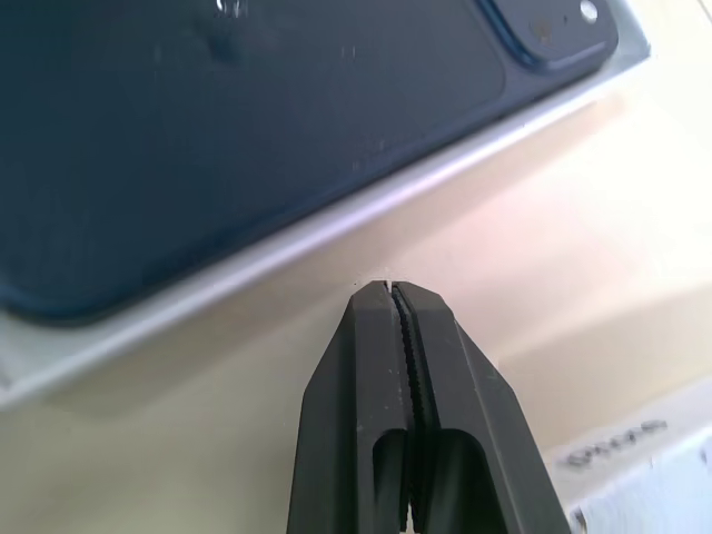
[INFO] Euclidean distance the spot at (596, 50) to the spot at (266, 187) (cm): 10
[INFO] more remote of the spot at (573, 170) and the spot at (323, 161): spot at (573, 170)
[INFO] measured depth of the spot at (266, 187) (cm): 8
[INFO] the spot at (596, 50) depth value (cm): 12
